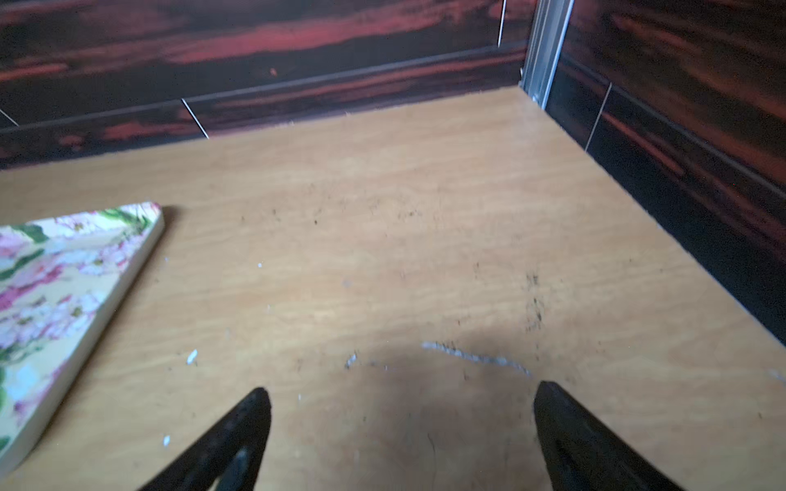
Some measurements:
* **range to the flowered tray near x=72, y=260 from gripper tips (cm):** 33
